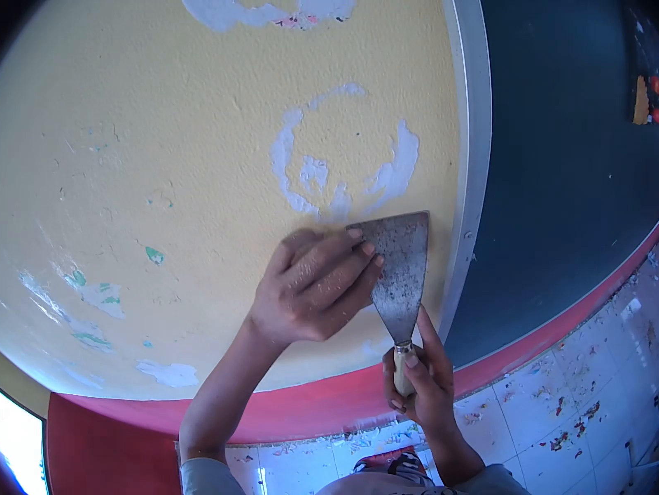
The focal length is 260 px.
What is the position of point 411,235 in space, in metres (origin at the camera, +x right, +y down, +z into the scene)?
(0.070, -0.011, 0.210)

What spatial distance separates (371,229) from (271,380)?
14.93 inches

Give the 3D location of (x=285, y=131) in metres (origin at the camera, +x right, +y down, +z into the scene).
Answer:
(-0.028, -0.073, 0.147)

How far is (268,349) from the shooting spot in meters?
0.224

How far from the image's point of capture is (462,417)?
1.217m

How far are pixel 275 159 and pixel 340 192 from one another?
54mm

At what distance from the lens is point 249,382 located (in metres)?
0.232

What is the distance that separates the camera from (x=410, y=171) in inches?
7.12

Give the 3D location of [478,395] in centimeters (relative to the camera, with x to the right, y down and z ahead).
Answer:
(100.1, 98.9, 127.7)

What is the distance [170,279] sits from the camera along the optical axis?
210 millimetres

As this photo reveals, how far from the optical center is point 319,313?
172mm

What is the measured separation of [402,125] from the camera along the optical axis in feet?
0.507

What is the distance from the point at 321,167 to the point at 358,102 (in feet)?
0.168

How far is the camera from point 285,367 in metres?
0.398

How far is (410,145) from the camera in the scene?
0.544 ft

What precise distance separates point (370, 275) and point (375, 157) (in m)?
0.088

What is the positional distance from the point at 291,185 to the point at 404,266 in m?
0.117

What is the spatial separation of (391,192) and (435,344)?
14.8cm
